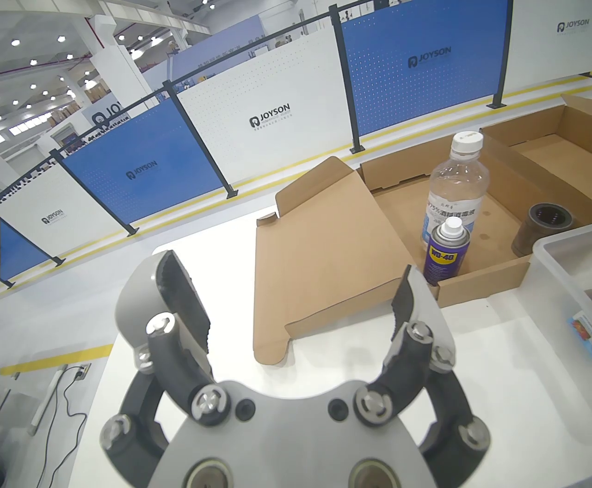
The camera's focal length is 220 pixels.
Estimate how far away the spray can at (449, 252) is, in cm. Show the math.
Real span ≈ 4.3 cm
Endpoints: (428, 245), (463, 257)
Span in the image = √((463 - 428)² + (257 - 245)²) = 37 px
Depth = focal length × real span / span in the image = 220 × 4.3 / 37 = 25.6 cm
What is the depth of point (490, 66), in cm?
184.7
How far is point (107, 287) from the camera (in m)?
2.121
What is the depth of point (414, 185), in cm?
47.6
